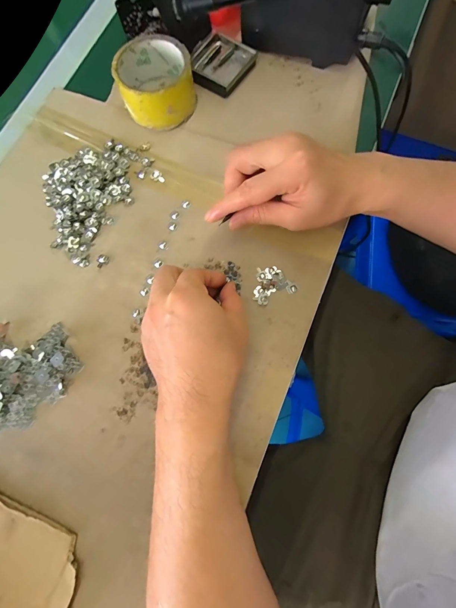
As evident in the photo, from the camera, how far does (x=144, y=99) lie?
1.057 feet

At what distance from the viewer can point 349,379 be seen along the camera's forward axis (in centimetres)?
41.9

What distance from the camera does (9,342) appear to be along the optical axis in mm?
296

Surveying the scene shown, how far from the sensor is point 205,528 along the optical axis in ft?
0.618

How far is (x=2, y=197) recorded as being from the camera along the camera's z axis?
342 millimetres

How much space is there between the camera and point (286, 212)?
0.270m

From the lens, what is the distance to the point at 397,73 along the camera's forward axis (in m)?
0.375

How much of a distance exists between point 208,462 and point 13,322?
25.0 cm

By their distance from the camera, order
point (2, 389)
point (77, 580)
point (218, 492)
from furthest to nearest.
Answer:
point (2, 389), point (77, 580), point (218, 492)

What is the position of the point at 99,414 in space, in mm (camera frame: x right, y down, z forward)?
(-122, 106, 281)

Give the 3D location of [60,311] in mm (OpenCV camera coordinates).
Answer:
(-175, 8, 306)

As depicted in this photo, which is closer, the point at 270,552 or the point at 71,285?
the point at 71,285

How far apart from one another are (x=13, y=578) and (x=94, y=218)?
33.3 centimetres

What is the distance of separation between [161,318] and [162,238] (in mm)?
133

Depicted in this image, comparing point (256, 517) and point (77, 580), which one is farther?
point (256, 517)

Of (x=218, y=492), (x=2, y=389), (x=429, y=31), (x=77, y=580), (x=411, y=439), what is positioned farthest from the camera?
(x=429, y=31)

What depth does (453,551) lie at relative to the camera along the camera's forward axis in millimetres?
248

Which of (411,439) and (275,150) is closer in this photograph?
(275,150)

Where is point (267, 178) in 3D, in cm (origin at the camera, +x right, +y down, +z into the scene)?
(3.3, -10.5, 24.7)

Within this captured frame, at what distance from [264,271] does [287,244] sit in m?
0.040

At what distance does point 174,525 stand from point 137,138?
389 millimetres

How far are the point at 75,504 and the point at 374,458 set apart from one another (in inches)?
14.12

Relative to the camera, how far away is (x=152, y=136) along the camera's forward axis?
1.164 ft
